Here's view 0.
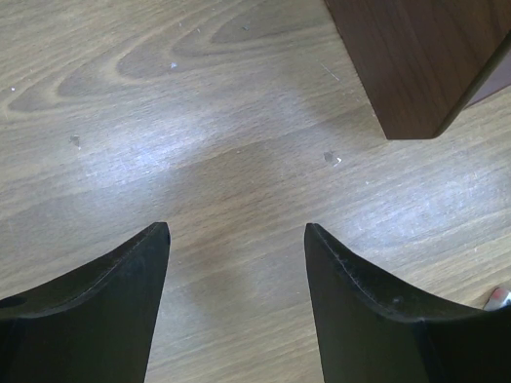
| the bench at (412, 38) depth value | 0.166m. |
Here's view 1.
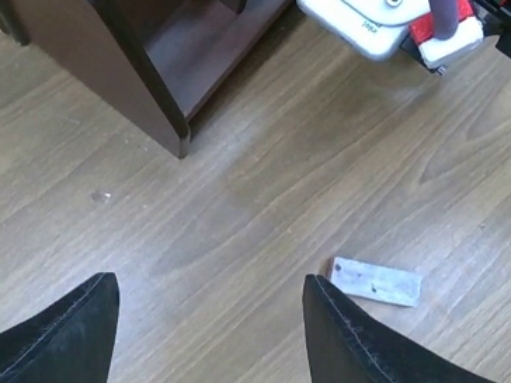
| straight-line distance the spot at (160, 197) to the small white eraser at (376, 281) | 0.138m. |
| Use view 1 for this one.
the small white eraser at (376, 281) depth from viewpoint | 0.326m. |
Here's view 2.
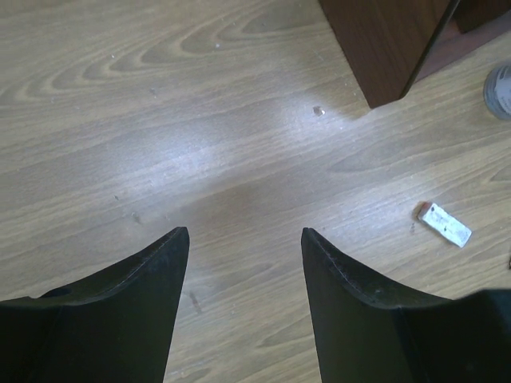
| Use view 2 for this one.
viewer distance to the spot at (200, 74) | 0.278m. |
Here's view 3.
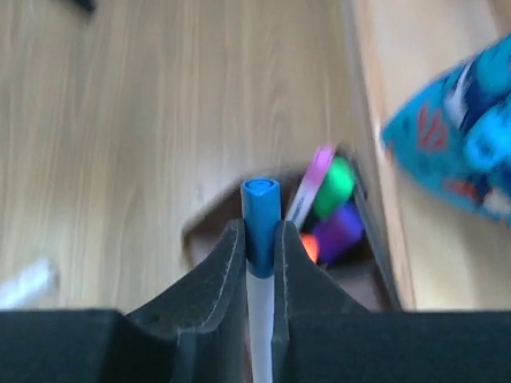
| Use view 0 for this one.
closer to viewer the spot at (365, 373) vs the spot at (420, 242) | The spot at (365, 373). |
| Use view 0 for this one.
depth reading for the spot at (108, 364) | 0.089m. |
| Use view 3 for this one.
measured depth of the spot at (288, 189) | 0.335m. |
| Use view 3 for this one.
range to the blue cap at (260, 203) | 0.135m. |
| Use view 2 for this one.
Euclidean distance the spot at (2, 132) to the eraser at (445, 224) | 0.410m. |
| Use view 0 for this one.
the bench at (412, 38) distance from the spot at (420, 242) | 0.134m. |
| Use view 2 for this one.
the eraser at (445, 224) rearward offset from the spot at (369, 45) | 0.052m. |
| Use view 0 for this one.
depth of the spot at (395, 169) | 0.241m. |
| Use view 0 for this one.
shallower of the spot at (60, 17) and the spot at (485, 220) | The spot at (60, 17). |
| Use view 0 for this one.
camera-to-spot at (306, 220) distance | 0.237m. |
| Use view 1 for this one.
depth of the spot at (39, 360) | 0.089m. |
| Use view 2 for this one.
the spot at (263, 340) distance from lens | 0.300m. |
